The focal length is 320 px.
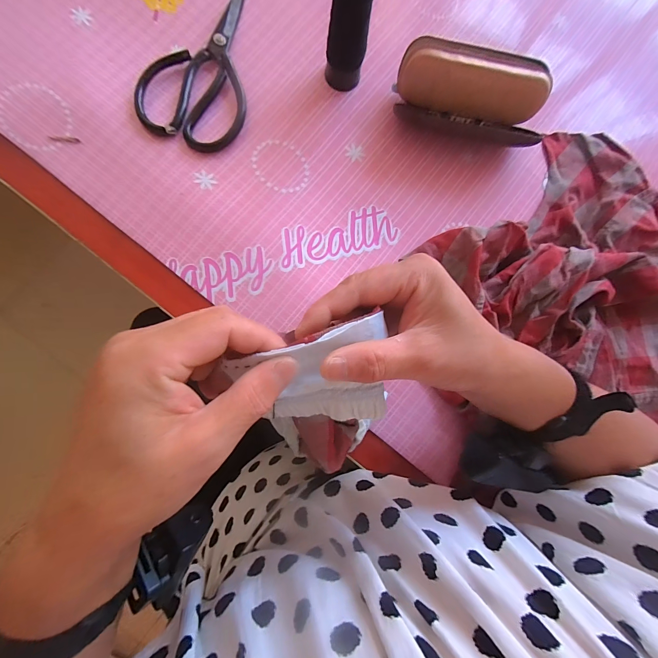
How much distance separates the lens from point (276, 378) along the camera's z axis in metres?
0.157

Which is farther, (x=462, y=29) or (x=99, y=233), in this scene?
(x=462, y=29)

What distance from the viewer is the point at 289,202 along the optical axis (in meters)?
0.337

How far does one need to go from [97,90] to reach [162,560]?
0.434 m

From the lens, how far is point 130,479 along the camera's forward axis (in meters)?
0.126

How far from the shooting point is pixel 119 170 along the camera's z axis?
1.066 ft

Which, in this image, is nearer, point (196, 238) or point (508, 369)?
point (508, 369)

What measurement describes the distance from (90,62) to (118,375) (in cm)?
39.8

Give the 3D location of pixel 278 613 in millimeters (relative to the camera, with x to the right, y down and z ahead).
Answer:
(-32, 184, 205)

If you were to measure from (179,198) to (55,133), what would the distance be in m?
0.143

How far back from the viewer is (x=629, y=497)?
0.223 m

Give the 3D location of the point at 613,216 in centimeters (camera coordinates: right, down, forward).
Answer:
(32.2, -12.7, 36.1)

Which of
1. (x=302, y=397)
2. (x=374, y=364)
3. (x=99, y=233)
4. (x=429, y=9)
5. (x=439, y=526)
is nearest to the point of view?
(x=374, y=364)

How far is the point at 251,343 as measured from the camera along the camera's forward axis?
154 millimetres

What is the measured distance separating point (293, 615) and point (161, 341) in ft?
0.629

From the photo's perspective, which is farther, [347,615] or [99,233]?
[99,233]

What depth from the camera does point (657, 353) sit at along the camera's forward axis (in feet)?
1.099

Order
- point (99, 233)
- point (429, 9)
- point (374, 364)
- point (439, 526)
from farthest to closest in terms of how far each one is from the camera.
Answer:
point (429, 9), point (99, 233), point (439, 526), point (374, 364)

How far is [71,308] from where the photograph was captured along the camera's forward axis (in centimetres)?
112.0

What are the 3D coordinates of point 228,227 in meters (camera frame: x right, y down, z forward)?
(-0.104, -0.105, 0.327)

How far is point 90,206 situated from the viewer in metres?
0.322

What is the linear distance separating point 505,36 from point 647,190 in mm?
245

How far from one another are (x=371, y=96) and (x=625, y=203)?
314mm
